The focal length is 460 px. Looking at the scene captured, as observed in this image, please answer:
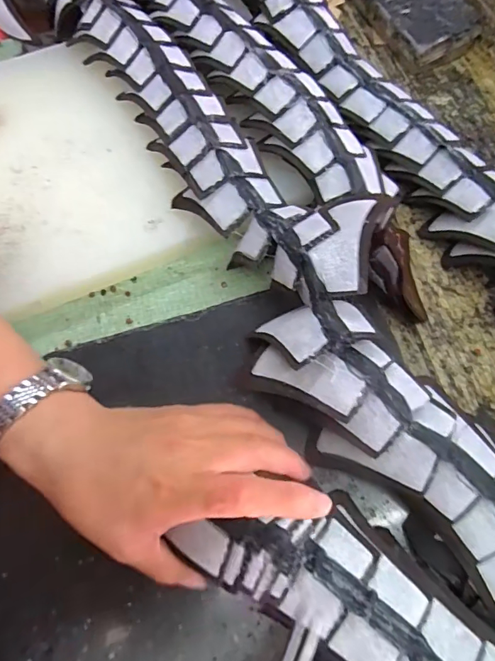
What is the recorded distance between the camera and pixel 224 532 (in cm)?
22.9

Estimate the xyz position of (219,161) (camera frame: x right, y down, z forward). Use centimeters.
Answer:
(-2.1, -12.4, 33.1)

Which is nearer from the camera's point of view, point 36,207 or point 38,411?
point 38,411

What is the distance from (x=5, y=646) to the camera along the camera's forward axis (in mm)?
270

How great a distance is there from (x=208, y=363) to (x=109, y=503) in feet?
0.377

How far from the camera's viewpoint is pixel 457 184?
352mm

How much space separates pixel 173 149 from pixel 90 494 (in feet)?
0.809

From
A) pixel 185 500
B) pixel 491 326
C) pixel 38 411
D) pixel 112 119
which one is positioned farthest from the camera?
pixel 112 119

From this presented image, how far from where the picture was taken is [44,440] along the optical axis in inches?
9.46

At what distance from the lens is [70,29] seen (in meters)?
0.427

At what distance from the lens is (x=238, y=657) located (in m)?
0.263

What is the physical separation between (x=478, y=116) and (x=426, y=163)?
117mm

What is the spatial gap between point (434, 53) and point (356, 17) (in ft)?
0.376

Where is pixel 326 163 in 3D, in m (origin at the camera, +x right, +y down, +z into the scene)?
(0.060, -0.128, 0.342)

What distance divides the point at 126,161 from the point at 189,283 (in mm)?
117

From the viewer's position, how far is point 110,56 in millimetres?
388

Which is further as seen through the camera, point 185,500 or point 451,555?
point 451,555

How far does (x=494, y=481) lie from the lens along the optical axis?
0.838 ft

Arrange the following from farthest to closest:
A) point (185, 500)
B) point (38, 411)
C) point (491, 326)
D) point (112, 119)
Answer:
point (112, 119), point (491, 326), point (38, 411), point (185, 500)

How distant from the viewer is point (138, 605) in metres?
0.273

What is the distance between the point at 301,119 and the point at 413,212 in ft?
0.423

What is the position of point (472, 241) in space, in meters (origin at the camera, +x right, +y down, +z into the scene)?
(0.176, -0.070, 0.348)
